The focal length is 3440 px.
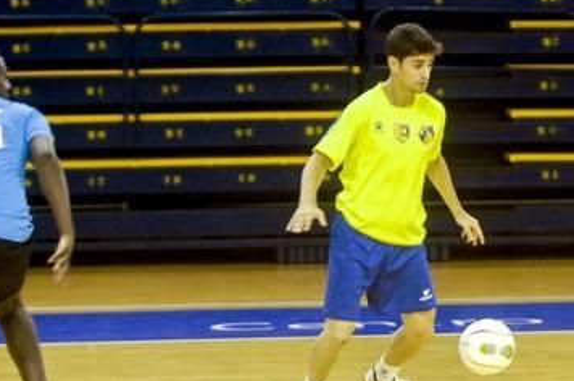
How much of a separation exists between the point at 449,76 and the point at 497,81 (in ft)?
1.36

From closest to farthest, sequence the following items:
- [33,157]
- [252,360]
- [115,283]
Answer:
[33,157]
[252,360]
[115,283]

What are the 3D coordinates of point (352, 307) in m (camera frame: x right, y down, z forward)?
(0.26, 0.46, 13.64)

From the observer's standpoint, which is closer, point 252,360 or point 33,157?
point 33,157

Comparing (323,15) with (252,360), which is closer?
(252,360)

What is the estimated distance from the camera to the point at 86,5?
93.9 feet

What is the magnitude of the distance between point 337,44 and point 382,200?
14.6 meters

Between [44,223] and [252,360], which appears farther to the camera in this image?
[44,223]

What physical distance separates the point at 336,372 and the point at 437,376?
56cm

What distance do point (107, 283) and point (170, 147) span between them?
2.85m

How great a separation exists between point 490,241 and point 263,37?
2.70 metres

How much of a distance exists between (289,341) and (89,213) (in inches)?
310

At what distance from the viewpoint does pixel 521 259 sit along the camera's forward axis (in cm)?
2755

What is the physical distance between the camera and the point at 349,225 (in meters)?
13.8

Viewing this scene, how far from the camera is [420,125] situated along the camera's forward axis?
13.8 m

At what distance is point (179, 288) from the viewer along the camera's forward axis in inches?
949

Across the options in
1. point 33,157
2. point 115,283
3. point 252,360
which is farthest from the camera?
point 115,283

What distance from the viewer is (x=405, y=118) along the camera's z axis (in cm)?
1382

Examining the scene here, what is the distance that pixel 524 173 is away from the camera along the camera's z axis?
27643mm

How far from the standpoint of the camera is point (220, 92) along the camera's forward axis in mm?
27920

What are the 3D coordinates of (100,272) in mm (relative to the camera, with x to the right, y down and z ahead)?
(-1416, 619, 26215)

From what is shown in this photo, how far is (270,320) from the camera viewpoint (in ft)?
68.0

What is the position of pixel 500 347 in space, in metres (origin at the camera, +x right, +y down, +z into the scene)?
(0.87, 0.64, 14.08)
